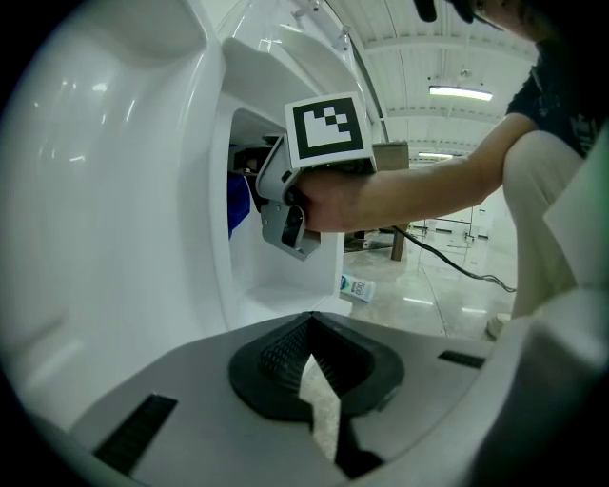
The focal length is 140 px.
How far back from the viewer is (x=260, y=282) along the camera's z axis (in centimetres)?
35.0

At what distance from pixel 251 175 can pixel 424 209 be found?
178 millimetres

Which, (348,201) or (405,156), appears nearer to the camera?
(348,201)

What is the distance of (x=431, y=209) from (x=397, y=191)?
3.9cm

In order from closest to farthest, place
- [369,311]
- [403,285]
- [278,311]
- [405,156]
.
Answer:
[278,311], [369,311], [403,285], [405,156]

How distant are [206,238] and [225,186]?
0.04 m

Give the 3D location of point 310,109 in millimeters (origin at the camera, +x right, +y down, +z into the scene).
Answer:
(4, -110, 94)

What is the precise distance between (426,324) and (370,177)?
422 mm

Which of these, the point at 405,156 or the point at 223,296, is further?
the point at 405,156

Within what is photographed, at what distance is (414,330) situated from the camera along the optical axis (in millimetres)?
279

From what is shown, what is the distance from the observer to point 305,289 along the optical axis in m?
0.35

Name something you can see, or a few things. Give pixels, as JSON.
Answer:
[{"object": "blue cloth", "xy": [238, 204]}]

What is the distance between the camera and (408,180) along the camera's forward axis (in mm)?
106

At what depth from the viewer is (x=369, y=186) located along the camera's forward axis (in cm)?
11.8

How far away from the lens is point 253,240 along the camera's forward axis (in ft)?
1.06

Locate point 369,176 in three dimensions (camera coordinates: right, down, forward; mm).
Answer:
(60, -62, 122)

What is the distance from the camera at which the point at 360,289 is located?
1.397 ft

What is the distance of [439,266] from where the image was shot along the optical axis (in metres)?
0.71
